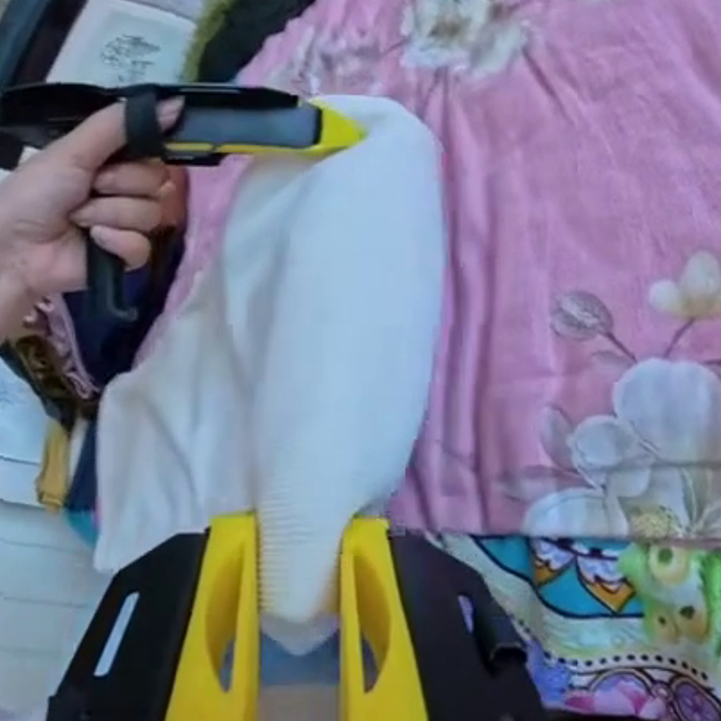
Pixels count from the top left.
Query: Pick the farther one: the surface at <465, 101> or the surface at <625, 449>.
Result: My answer is the surface at <465, 101>.
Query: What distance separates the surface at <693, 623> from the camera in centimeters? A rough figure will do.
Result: That's 16 cm.
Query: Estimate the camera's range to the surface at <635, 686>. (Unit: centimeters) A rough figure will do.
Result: 19 cm, roughly.
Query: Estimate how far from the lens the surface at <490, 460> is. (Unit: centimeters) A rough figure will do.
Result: Estimated at 24 cm.
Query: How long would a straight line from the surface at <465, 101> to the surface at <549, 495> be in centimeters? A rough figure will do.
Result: It's about 28 cm.
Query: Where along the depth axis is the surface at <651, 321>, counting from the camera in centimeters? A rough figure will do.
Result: Roughly 20 cm from the viewpoint.
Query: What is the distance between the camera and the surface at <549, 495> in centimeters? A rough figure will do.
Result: Around 21 cm.
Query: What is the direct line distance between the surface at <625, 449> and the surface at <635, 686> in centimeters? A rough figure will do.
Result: Approximately 12 cm.
